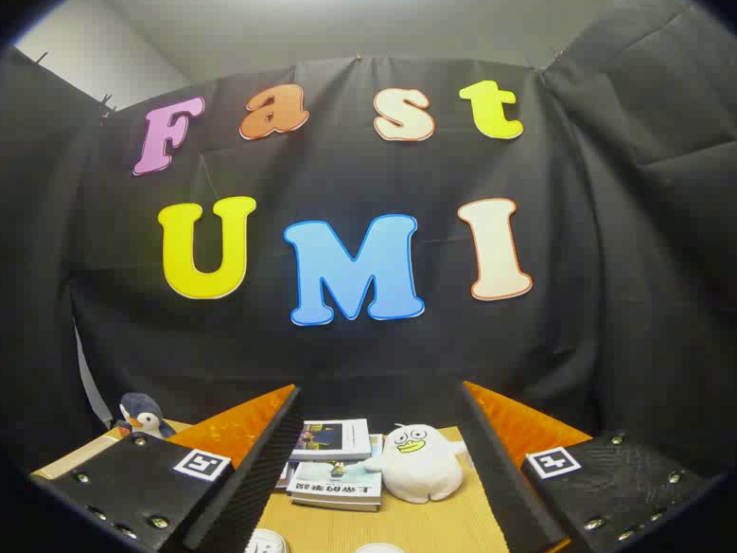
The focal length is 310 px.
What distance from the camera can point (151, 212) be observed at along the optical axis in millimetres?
866

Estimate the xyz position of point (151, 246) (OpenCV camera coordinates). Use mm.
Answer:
(-730, -107, 857)

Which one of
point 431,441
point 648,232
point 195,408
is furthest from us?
point 195,408

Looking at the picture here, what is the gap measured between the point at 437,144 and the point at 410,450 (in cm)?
92.7

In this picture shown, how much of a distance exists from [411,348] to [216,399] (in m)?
0.64

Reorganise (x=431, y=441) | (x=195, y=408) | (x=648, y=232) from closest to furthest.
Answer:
(x=431, y=441) < (x=648, y=232) < (x=195, y=408)

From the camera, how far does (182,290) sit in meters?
0.85

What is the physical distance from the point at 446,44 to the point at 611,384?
2.09m

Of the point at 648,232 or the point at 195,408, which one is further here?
the point at 195,408

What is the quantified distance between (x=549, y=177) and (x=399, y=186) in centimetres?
49.4

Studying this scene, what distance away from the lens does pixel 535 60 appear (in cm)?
120.4

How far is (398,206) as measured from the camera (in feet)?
2.81

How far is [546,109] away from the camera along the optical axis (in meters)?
0.85

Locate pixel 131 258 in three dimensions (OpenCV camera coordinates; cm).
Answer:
(-83.4, -6.4, 85.5)

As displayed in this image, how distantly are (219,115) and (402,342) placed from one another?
3.555 ft

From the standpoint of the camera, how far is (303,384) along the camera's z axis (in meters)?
0.84

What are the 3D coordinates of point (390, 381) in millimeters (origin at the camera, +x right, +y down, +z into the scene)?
(59, 341, 835)

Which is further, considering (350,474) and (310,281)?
(310,281)

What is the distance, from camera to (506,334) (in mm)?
824

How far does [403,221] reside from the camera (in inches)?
33.51

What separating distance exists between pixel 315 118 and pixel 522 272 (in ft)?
2.79

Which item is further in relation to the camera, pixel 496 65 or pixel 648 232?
pixel 496 65

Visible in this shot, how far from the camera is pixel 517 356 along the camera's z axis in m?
0.82
